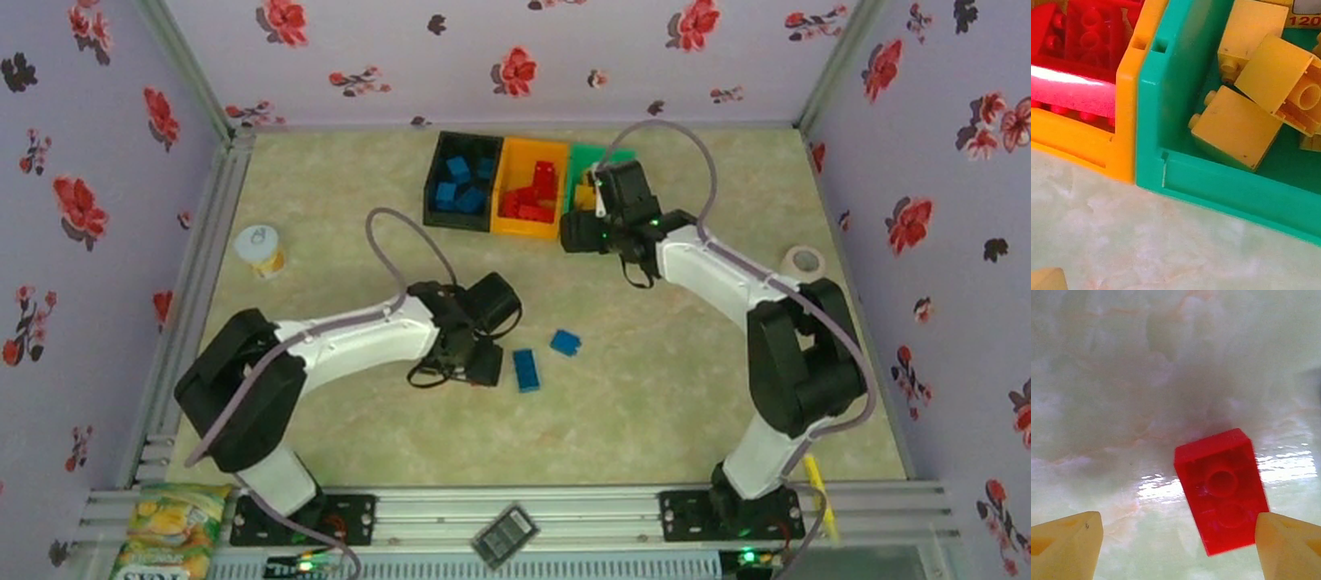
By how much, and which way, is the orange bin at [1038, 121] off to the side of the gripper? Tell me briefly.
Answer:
Looks like 8.5 cm left.
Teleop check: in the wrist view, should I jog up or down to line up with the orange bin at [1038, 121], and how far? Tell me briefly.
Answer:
Approximately 0.4 cm up.
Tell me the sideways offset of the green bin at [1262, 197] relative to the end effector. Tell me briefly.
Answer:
Maybe 3.1 cm right.
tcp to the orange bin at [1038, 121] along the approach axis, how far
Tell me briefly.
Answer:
Around 10.7 cm forward.
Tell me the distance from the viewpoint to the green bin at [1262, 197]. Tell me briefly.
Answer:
16.5 cm from the camera.
